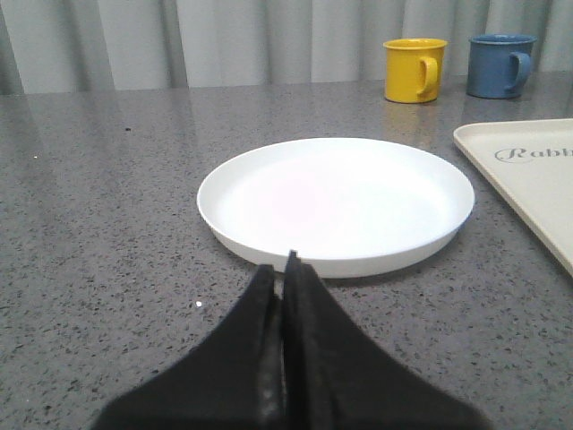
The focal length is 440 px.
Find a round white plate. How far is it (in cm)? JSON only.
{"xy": [363, 206], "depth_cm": 31.0}
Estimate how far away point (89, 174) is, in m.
0.394
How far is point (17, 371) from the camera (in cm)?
19.2
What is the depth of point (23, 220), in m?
0.320
